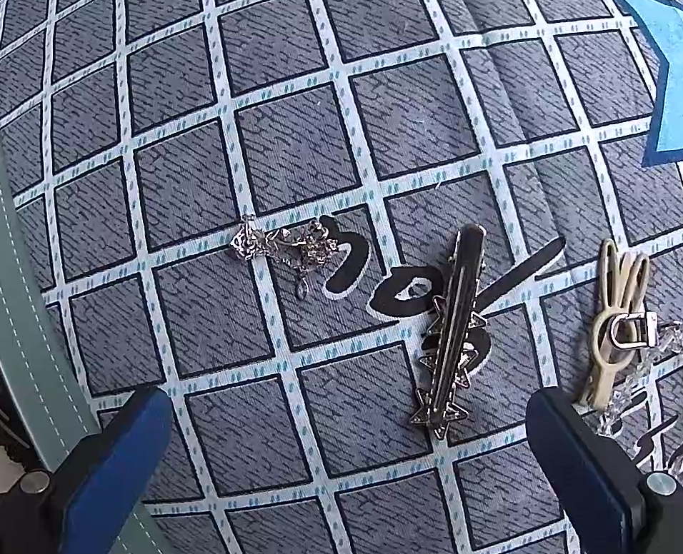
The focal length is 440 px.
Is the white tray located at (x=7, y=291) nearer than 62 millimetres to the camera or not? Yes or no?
No.
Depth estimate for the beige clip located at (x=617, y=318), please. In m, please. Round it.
About 0.12 metres from the camera.
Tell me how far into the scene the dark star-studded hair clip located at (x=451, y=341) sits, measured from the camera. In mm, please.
Roughly 127 millimetres.
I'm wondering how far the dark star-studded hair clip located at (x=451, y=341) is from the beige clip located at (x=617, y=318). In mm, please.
roughly 57 millimetres
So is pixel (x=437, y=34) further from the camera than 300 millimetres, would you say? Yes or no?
No.
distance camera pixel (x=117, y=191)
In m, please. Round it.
The camera is 0.14 metres from pixel (x=117, y=191).
